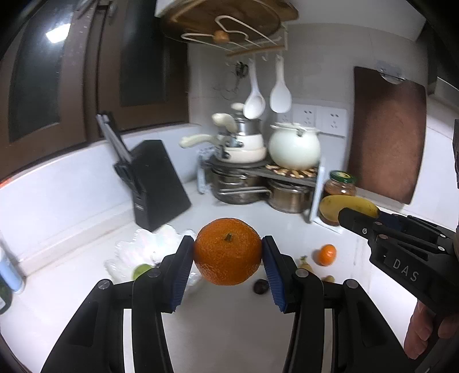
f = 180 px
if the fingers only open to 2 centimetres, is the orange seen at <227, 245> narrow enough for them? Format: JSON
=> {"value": false}
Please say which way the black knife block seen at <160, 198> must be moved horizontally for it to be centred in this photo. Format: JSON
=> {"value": "right"}
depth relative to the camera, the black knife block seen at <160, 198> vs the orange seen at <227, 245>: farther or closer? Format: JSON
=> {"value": "farther"}
